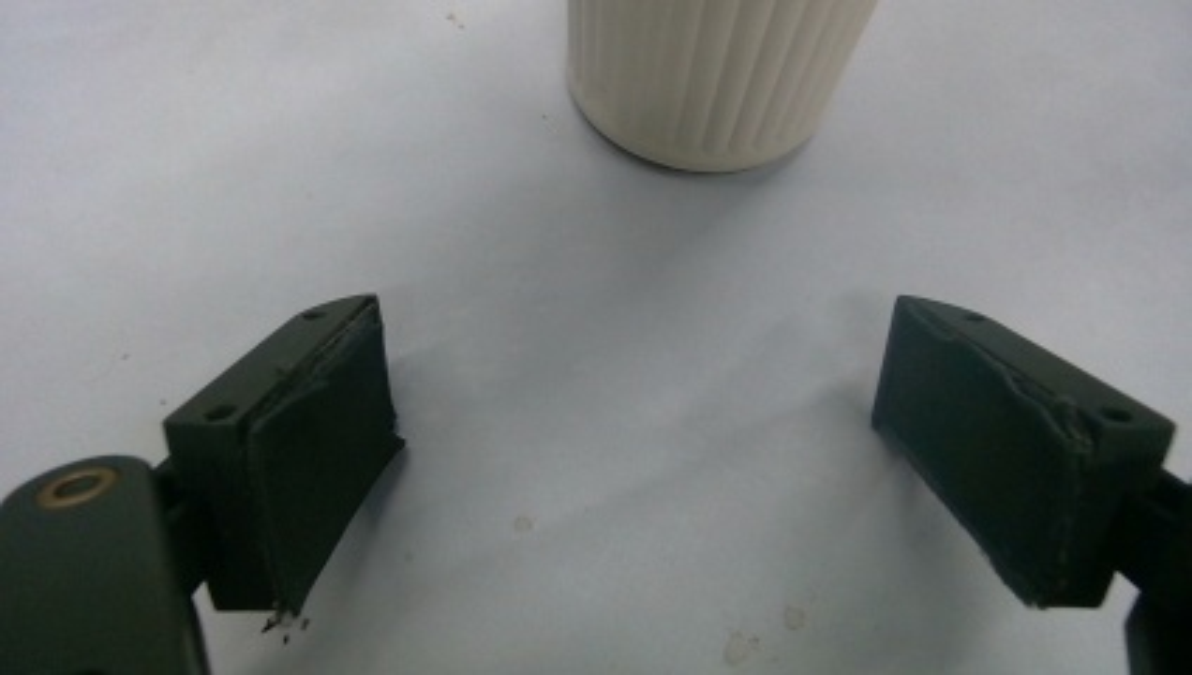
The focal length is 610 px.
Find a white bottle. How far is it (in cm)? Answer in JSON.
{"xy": [701, 77], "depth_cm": 10.4}
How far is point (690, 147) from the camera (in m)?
0.118
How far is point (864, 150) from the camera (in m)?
0.128
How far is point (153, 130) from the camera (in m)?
0.126
